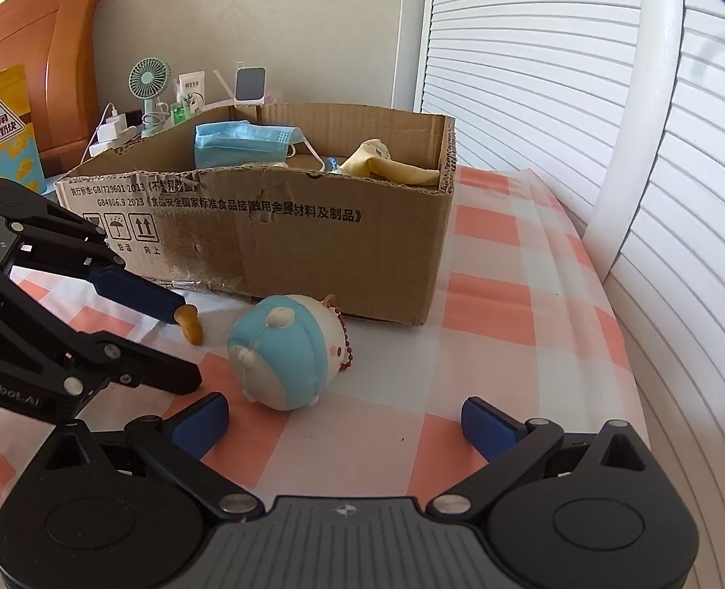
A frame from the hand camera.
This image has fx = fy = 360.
Work out how far the cardboard box at column 310, row 234 is from the camera's viewpoint. No need to be exact.
16 centimeters
How far is the round plush toy at column 281, row 351 from where the picture was taken? No need to be exact.
12 centimeters
Give me the range from the camera to pixel column 114, row 73. No need to be exact.
69 centimeters
How far does the camera sit from the checked cloth at column 480, row 293? No need to be exact.
22 centimeters
At what distance from the camera does pixel column 550, row 167 appear? No need to be exact.
42 centimeters
Which one is more in the foreground, pixel column 580, row 263 or pixel column 266, row 457?
pixel column 266, row 457
What's the depth of pixel column 613, row 160 in this frame? No need to be exact.
26 centimeters
As seen in the photo, which lies farther from the camera: pixel column 142, row 425 or pixel column 537, row 405?
pixel column 537, row 405
